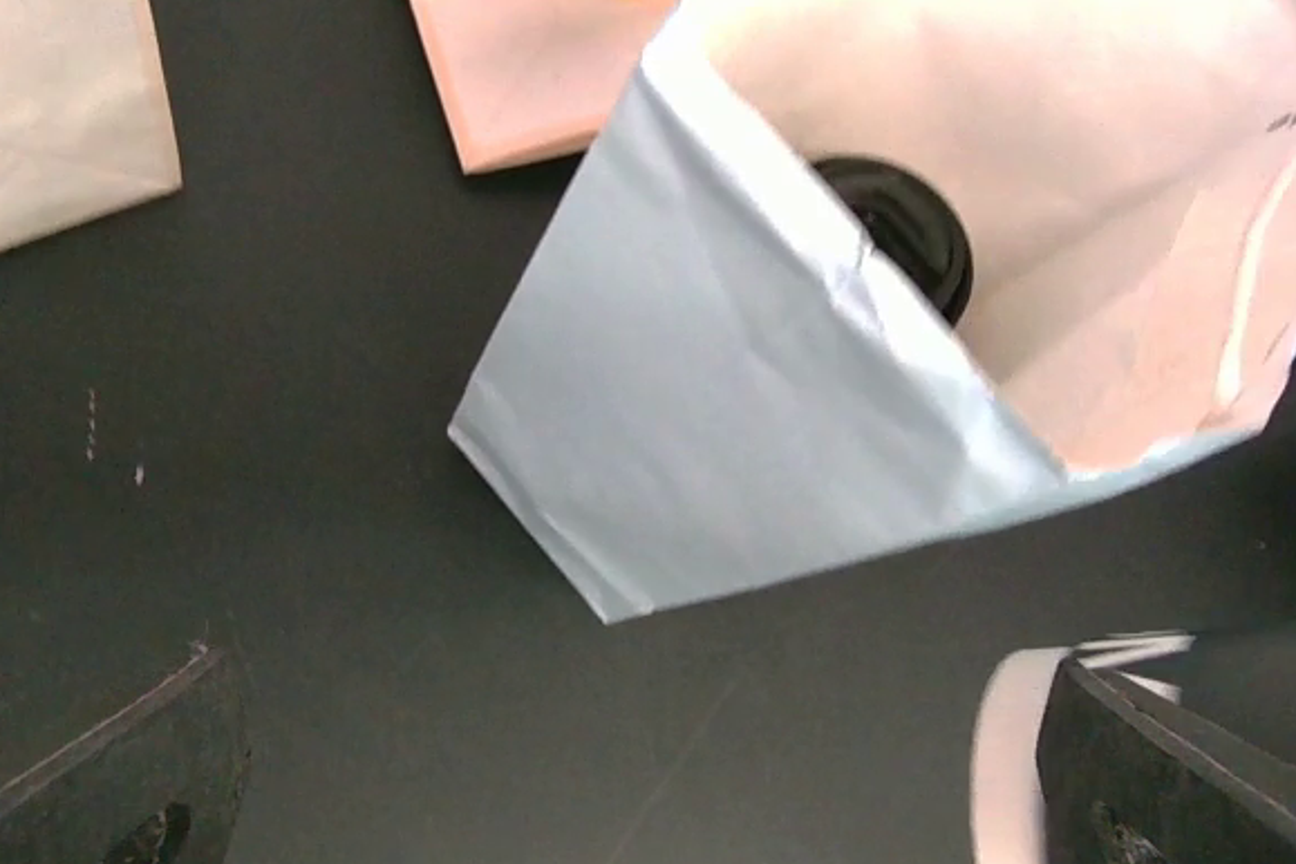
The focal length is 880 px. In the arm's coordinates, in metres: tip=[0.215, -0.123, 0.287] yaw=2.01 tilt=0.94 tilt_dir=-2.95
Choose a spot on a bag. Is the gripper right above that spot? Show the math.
Bag: at (719, 401)
Spot straight below the gripper: (412, 796)
Offset right in the image ~ 0.044 m
Offset up in the image ~ 0.082 m
Image right, in the arm's axes = (cos(yaw), sin(yaw)) = (cos(2.01), sin(2.01)) = (-0.425, 0.905)
Image up, in the arm's axes = (-sin(yaw), cos(yaw)) = (-0.905, -0.425)
Move = offset right * image right + offset up * image up = 0.044 * (-0.425, 0.905) + 0.082 * (-0.905, -0.425) = (-0.093, 0.005) m
Target = tip + move = (0.215, -0.123) + (-0.093, 0.005) = (0.122, -0.118) m
Length of the move = sqrt((-0.093)**2 + 0.005**2) = 0.093 m
Lined up (within 0.02 m)? 0.093 >= 0.02, so no
